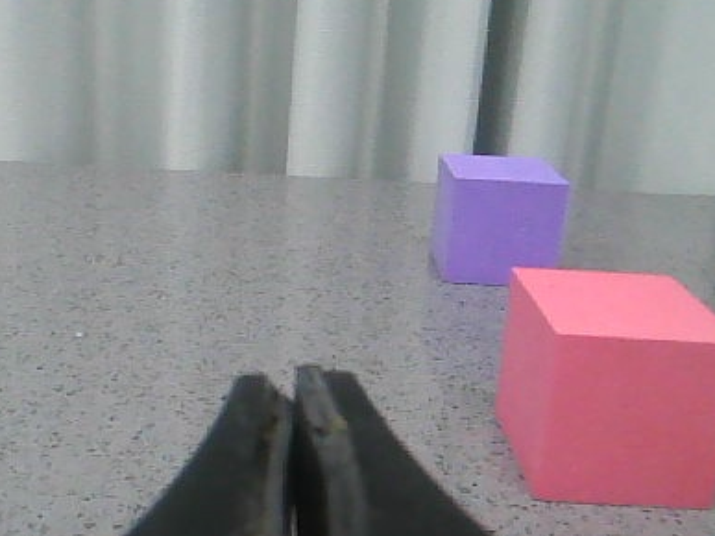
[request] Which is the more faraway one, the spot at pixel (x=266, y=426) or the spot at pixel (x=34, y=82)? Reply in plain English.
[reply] Comparing the spot at pixel (x=34, y=82) and the spot at pixel (x=266, y=426), the more distant object is the spot at pixel (x=34, y=82).
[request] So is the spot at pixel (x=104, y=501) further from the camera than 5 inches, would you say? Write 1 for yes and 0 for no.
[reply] 1
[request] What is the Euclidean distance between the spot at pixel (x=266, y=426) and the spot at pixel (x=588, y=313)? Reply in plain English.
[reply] The Euclidean distance from the spot at pixel (x=266, y=426) to the spot at pixel (x=588, y=313) measures 8.7 inches.
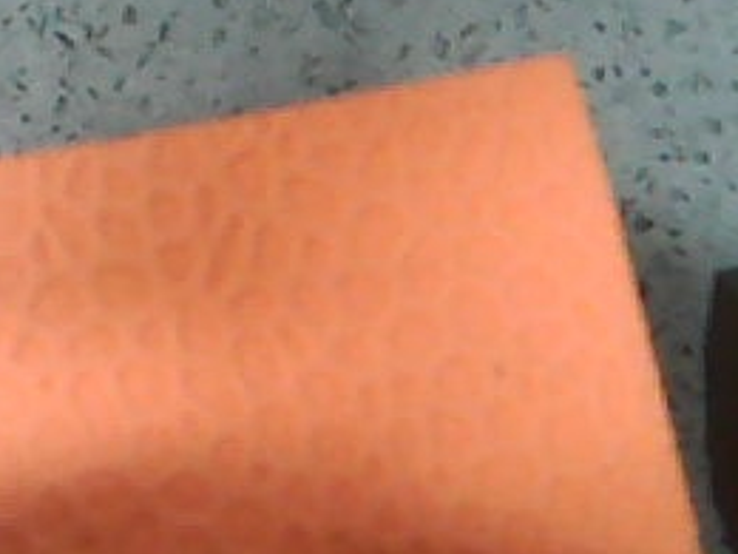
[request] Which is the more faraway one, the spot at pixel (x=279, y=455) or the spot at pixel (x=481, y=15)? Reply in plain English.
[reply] Comparing the spot at pixel (x=481, y=15) and the spot at pixel (x=279, y=455), the more distant object is the spot at pixel (x=481, y=15).
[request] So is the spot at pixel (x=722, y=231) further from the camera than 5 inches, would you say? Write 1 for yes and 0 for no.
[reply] 1
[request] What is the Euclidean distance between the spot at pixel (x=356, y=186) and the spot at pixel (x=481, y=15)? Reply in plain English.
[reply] The Euclidean distance from the spot at pixel (x=356, y=186) to the spot at pixel (x=481, y=15) measures 3.0 inches.
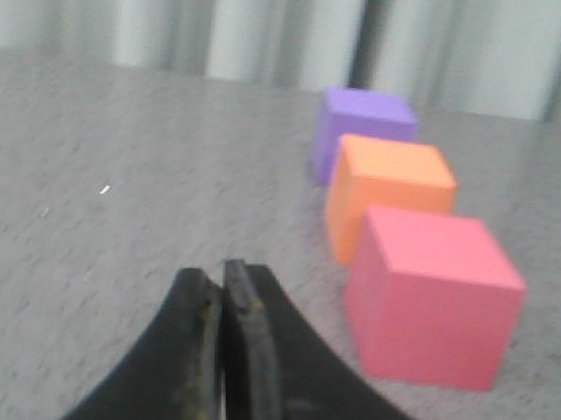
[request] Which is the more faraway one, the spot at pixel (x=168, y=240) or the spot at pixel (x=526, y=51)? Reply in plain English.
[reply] Comparing the spot at pixel (x=526, y=51) and the spot at pixel (x=168, y=240), the more distant object is the spot at pixel (x=526, y=51).
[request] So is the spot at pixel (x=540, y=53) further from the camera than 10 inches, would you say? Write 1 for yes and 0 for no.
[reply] 1
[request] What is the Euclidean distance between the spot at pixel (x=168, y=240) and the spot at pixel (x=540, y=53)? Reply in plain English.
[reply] The Euclidean distance from the spot at pixel (x=168, y=240) to the spot at pixel (x=540, y=53) measures 19.5 inches.
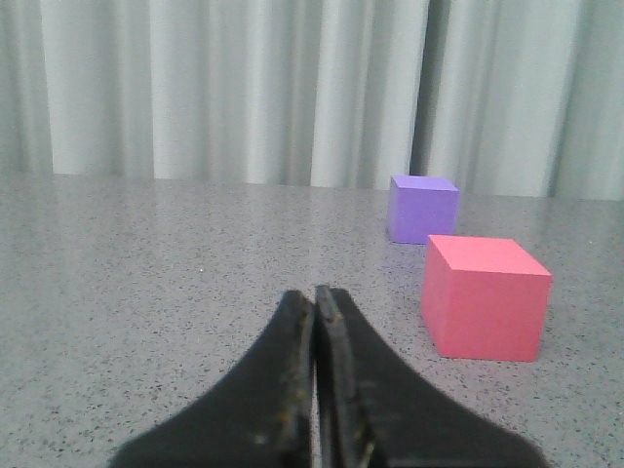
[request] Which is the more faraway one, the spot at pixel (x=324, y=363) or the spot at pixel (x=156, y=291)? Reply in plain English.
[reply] Comparing the spot at pixel (x=156, y=291) and the spot at pixel (x=324, y=363), the more distant object is the spot at pixel (x=156, y=291).
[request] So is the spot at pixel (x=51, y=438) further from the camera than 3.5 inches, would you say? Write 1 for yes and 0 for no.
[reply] 1
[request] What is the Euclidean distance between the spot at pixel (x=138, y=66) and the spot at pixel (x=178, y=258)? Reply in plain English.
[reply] The Euclidean distance from the spot at pixel (x=138, y=66) to the spot at pixel (x=178, y=258) measures 15.2 inches.
